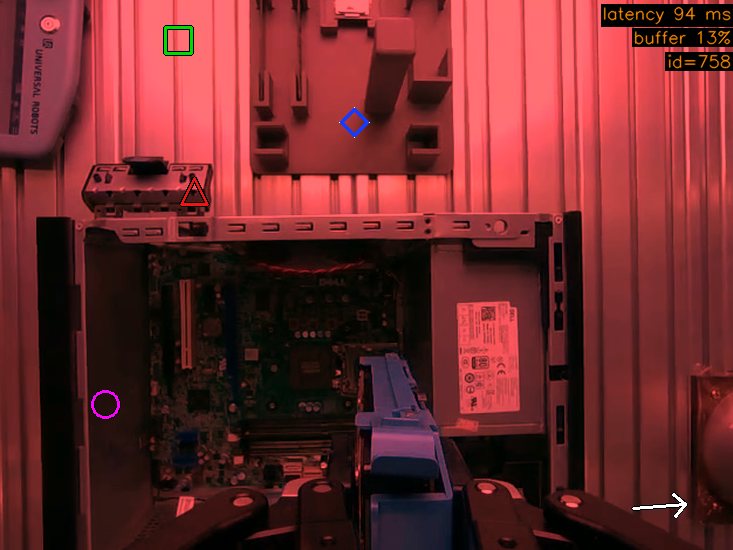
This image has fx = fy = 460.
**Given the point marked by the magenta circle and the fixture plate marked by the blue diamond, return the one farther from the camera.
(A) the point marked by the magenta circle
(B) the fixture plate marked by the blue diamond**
B

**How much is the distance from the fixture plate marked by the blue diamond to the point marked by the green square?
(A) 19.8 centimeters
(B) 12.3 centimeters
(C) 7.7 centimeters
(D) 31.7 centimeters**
A

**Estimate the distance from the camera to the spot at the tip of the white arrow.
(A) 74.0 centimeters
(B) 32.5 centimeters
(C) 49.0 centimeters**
C

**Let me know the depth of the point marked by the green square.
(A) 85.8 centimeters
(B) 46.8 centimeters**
B

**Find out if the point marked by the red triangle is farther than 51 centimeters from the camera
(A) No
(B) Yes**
A

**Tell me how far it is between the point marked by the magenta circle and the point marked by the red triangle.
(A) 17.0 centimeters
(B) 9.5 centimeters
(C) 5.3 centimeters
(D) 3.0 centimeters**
A

